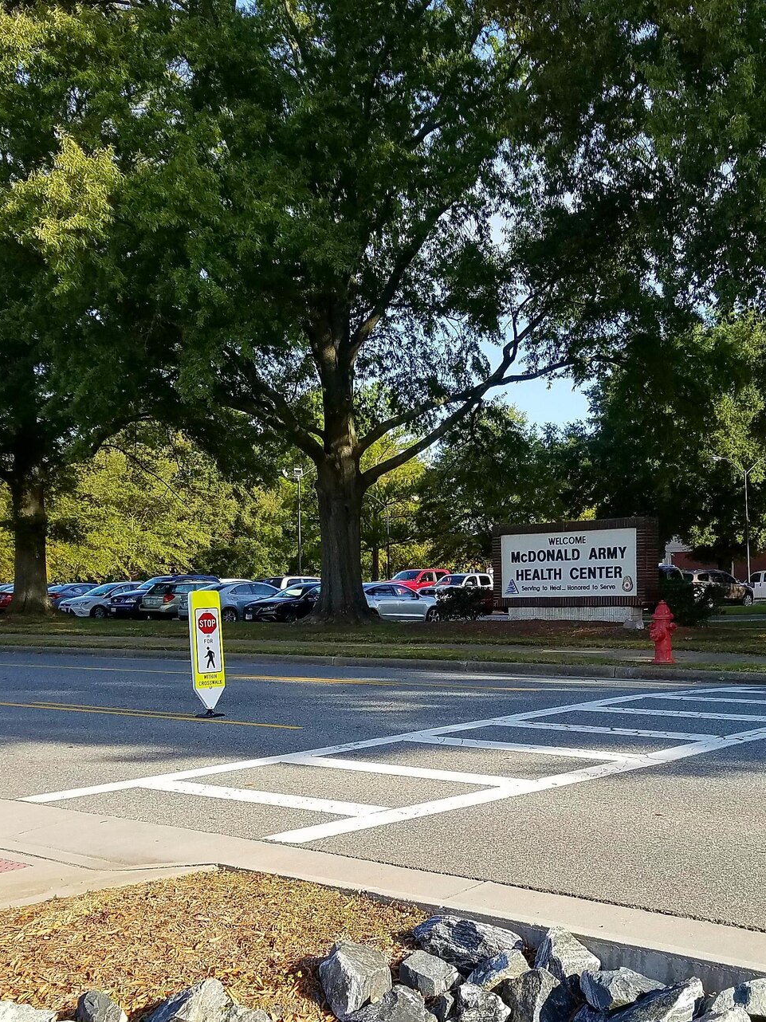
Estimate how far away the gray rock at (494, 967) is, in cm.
466.4
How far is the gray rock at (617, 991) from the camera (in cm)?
446.9
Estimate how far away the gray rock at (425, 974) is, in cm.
465.6
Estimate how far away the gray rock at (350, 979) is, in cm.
451.6
